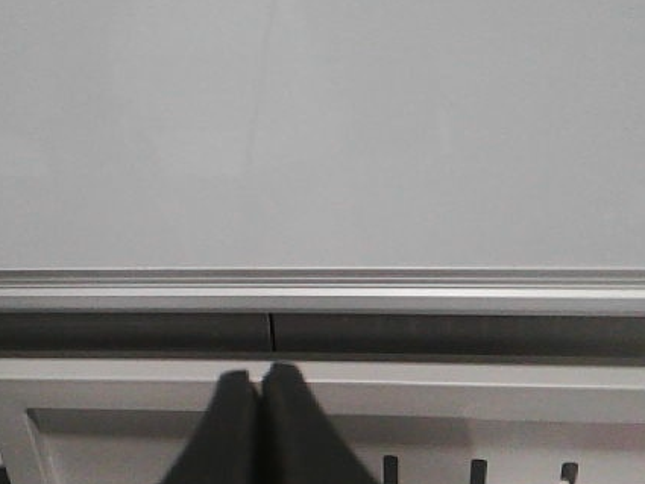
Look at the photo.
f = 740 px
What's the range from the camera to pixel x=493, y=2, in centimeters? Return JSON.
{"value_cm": 25.0}
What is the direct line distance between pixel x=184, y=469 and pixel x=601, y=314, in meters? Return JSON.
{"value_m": 0.258}
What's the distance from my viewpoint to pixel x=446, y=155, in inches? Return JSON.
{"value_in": 10.9}
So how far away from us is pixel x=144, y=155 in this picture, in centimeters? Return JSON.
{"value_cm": 28.2}
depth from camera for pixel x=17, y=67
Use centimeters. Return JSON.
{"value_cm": 26.7}
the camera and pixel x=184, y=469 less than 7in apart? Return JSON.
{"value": true}
